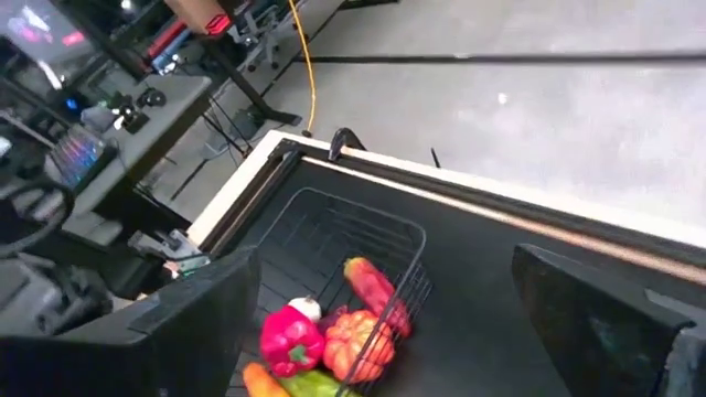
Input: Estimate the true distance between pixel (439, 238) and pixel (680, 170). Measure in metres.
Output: 1.20 m.
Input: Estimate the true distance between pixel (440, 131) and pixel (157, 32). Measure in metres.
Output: 2.07 m.
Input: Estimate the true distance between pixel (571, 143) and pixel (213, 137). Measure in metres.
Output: 2.70 m.
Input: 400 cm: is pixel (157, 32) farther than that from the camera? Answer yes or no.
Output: No.
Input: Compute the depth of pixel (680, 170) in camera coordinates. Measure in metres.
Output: 1.20 m.
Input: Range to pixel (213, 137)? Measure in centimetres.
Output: 309 cm.
